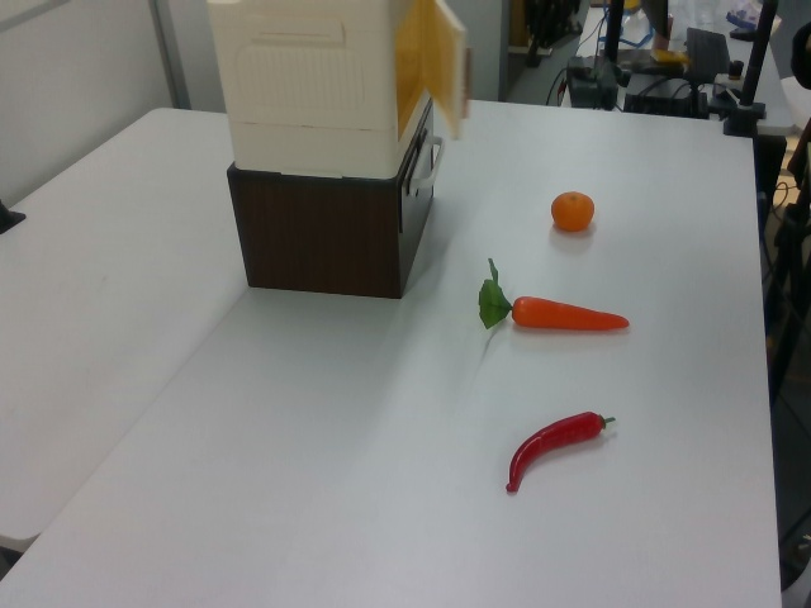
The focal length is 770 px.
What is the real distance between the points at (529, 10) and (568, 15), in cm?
8.6
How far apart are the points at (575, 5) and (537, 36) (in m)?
0.080
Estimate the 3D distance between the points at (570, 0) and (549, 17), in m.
0.042
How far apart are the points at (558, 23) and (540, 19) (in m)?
0.034
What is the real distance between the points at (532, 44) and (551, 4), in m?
0.074
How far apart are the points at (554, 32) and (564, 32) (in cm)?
4.2
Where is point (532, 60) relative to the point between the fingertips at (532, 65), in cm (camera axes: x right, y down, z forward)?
-0.3, -0.3, -1.6
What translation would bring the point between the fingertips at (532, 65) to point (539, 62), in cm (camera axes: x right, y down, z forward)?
0.8, 0.0, -1.4
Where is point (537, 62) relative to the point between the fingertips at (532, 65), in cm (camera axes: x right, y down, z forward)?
0.5, 0.1, -1.7
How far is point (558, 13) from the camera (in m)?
1.155
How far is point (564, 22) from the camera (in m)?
1.163
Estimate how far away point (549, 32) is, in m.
1.182
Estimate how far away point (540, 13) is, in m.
1.180
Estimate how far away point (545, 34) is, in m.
1.183
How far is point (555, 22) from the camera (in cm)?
116.3
